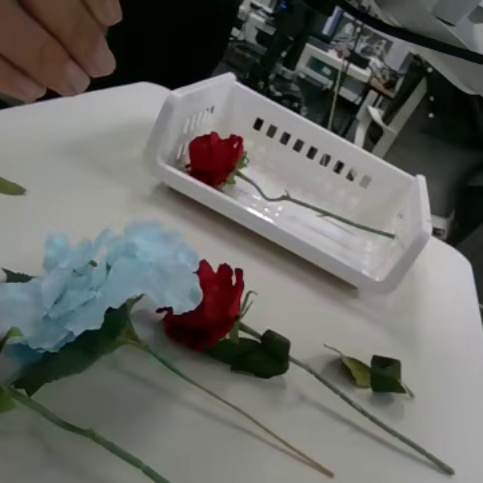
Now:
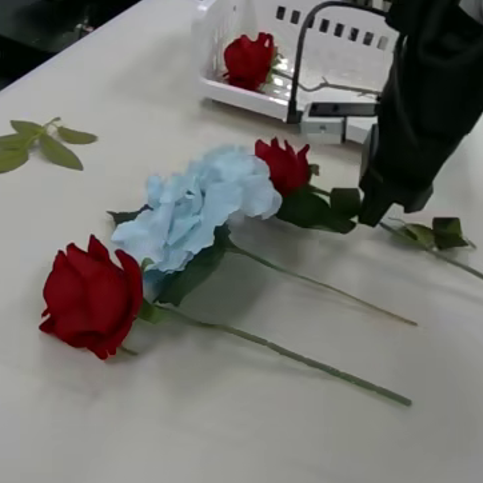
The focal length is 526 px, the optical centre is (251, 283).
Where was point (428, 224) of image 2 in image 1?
[367, 361]
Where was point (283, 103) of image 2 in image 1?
[240, 205]
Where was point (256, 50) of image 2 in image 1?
[224, 148]
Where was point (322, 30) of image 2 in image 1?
[295, 148]
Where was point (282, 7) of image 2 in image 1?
[260, 119]
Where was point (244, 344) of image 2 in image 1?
[115, 462]
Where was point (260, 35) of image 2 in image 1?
[231, 136]
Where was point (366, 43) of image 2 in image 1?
[336, 171]
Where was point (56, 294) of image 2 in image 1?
out of view
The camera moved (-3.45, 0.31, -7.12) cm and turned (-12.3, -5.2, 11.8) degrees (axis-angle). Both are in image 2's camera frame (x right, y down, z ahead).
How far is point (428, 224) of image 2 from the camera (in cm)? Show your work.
Match in image 1: (367, 361)
Lens distortion: small
Without the rotation = (367, 361) rotated by (12.3, 5.2, -11.8) degrees = (420, 218)
Shift in x = 420 - 428 = -8 px, too small to triangulate
Depth by eye ≈ 63.1 cm
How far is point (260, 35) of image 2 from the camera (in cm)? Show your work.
Match in image 1: (231, 136)
Lens distortion: small
Without the rotation = (231, 136) rotated by (12.3, 5.2, -11.8) degrees = (234, 9)
Shift in x = 234 - 260 = -26 px
Pixels from centre = 234 - 251 = -17 px
Depth = (focal length × move right - pixels from centre × move ahead) / shift = (526 × (-3.45) - (-17) × (-7.12)) / (-26) = (-1814.7 - 121.04) / (-26) = -1935.74 / (-26) = 74.5 cm
